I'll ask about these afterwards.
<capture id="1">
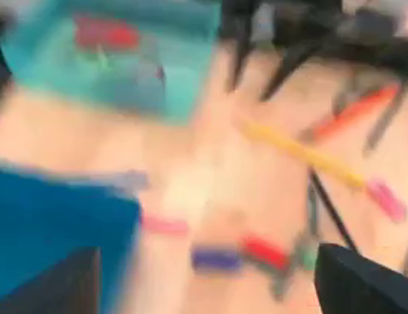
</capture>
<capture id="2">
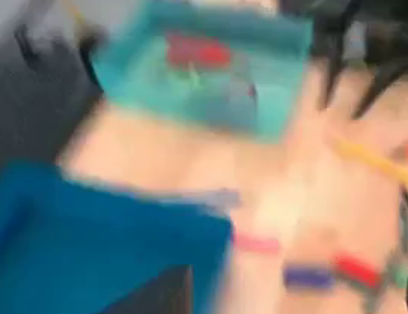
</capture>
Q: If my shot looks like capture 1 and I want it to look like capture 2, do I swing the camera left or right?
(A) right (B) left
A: B
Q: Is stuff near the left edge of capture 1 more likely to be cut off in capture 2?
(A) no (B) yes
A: A
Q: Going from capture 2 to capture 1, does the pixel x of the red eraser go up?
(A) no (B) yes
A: A
